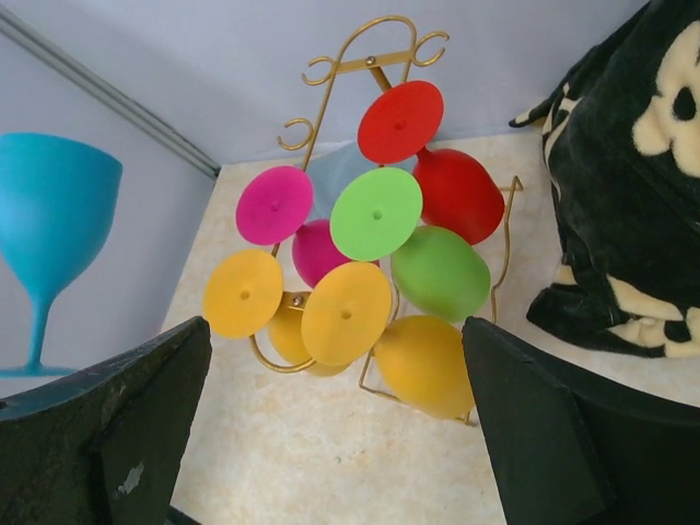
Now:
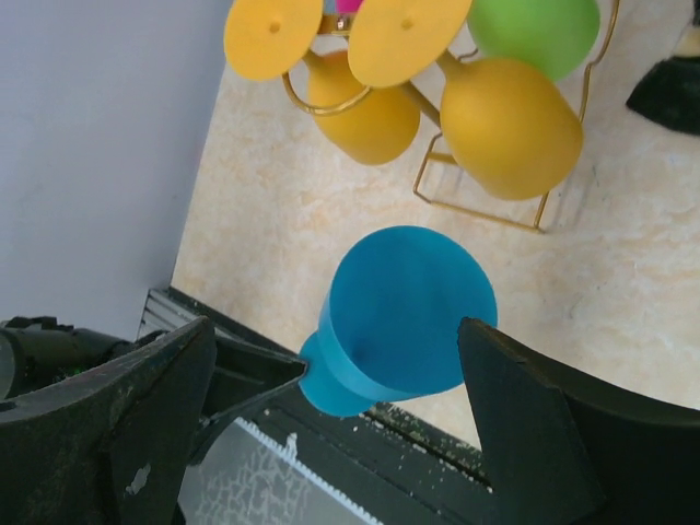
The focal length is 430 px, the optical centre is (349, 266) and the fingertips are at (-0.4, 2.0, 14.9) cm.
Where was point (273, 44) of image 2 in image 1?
[243, 309]
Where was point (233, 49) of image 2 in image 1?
[209, 307]
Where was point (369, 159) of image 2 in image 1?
[318, 374]
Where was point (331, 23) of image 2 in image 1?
[289, 299]
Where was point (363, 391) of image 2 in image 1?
out of view
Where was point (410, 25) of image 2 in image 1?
[349, 315]
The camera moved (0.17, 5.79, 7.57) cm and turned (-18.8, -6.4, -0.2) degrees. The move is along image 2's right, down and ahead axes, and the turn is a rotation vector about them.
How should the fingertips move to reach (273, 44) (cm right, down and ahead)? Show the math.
Match in image 1: (243, 309)
Lens distortion: small
Without the rotation = (243, 309) rotated by (18.8, 6.4, 0.2) degrees = (292, 166)
Disparity in y = 166 - 44 = 122 px
Pixels from centre = 166 - 266 = -100 px
Depth = (focal length * move down - pixels from centre * move ahead) / disparity = (430 * 5.79 - (-100) * 7.57) / 122 = (2489.7 - (-757)) / 122 = 3246.7 / 122 = 26.6 cm
Right of the camera ≈ -4.7 cm
Down from the camera ≈ -13.9 cm
From the fingertips = (right, down, depth) - fingertips = (-4.7, -13.9, 26.6) - (-0.4, 2.0, 14.9) = (-4.3, -15.9, 11.7) cm
Between the fingers? no
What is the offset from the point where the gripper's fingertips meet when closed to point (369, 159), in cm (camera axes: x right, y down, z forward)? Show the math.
Match in image 1: (318, 374)
Lens distortion: small
Without the rotation = (318, 374) rotated by (18.8, 6.4, 0.2) degrees = (367, 230)
Disparity in y = 230 - 159 = 71 px
Pixels from centre = 230 - 266 = -36 px
Depth = (focal length * move down - pixels from centre * move ahead) / disparity = (430 * 5.79 - (-36) * 7.57) / 71 = (2489.7 - (-272.52)) / 71 = 2762.22 / 71 = 38.9 cm
Right of the camera = (x - centre x) * depth / focal length = (369 - 349) * 38.9 / 430 = 1.8 cm
Down from the camera = (y - centre y) * depth / focal length = (159 - 266) * 38.9 / 430 = -9.7 cm
From the fingertips = (right, down, depth) - fingertips = (1.8, -9.7, 38.9) - (-0.4, 2.0, 14.9) = (2.2, -11.7, 24.0) cm
Between the fingers? no
